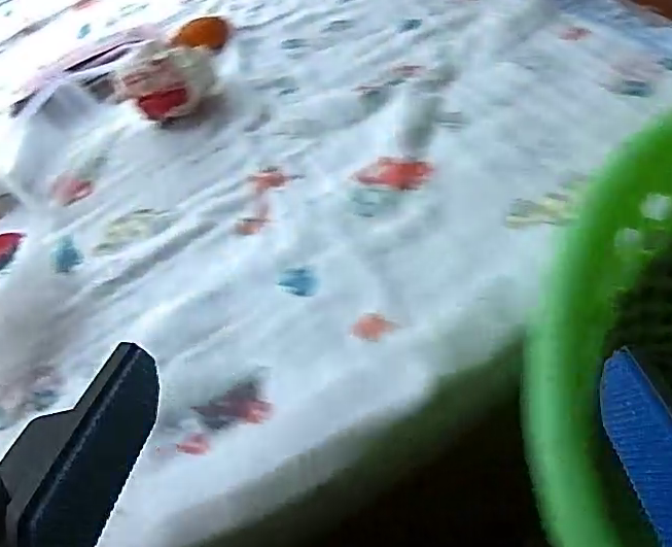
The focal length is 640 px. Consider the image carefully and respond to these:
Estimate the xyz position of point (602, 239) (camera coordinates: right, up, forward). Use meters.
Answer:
(0.090, 0.010, 0.202)

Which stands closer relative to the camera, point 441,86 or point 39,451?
point 39,451

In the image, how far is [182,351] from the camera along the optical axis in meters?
0.280

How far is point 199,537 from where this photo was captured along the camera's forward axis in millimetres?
219

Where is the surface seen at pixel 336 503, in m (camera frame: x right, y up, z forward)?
(-0.001, -0.089, 0.234)

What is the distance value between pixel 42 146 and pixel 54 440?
0.387m

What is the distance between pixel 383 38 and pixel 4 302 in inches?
11.03

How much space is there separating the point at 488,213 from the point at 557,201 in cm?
3.2

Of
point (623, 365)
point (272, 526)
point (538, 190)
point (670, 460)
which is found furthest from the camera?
point (538, 190)

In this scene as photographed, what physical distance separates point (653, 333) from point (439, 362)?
14.2cm

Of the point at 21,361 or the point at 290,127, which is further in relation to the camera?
the point at 290,127

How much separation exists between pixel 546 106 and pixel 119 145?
0.880ft

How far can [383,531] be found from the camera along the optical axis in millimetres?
284

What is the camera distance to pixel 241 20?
45.2 centimetres

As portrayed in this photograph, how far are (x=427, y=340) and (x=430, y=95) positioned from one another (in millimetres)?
158

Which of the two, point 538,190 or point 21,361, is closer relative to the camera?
point 538,190

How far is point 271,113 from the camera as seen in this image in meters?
0.373

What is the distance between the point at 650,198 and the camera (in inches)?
8.66

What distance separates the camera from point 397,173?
0.310 m

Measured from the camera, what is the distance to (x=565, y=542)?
148mm

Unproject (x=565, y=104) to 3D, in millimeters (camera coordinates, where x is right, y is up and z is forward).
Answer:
(120, 86, 306)

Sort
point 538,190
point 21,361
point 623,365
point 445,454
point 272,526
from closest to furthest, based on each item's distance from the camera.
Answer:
point 623,365 → point 272,526 → point 445,454 → point 538,190 → point 21,361

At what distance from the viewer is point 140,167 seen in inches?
14.89
